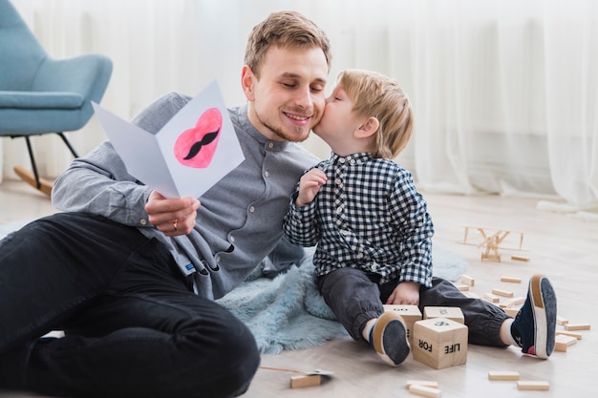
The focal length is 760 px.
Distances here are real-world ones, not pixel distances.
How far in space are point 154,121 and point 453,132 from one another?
1.92m

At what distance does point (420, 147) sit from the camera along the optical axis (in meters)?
3.20

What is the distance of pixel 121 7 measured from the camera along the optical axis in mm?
3623

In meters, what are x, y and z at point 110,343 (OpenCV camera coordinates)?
(-0.27, 0.21, 1.10)

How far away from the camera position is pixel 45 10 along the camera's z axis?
3674mm

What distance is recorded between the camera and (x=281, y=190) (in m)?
1.55

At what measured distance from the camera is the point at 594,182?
2.70m

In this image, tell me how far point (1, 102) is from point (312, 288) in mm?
1674

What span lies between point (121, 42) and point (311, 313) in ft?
8.12

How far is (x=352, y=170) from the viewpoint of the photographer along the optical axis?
1513 millimetres

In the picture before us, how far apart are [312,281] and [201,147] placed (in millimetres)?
572

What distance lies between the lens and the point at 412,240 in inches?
58.1

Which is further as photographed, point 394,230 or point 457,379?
point 394,230

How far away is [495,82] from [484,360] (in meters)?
1.93

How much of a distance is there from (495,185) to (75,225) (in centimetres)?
214

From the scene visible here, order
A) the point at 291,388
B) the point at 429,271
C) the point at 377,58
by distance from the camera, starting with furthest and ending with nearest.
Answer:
the point at 377,58
the point at 429,271
the point at 291,388

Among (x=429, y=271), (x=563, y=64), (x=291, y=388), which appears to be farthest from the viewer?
(x=563, y=64)

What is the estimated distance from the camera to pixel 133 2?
3.62 meters

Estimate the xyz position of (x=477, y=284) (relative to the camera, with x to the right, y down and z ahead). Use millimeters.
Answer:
(428, 207, 1824)

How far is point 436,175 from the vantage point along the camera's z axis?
10.5 feet

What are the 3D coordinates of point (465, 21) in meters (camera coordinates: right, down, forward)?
(0.66, -0.70, 3.01)

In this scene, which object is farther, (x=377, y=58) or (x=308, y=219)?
(x=377, y=58)

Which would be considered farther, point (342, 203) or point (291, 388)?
point (342, 203)
